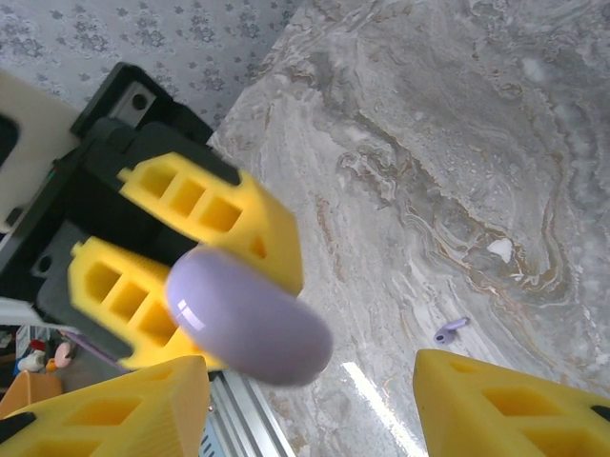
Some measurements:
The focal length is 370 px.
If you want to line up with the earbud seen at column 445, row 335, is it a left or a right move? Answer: Right
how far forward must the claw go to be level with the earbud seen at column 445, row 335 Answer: Approximately 0.182 m
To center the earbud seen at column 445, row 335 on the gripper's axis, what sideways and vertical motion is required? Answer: Right 0.120 m / down 0.154 m
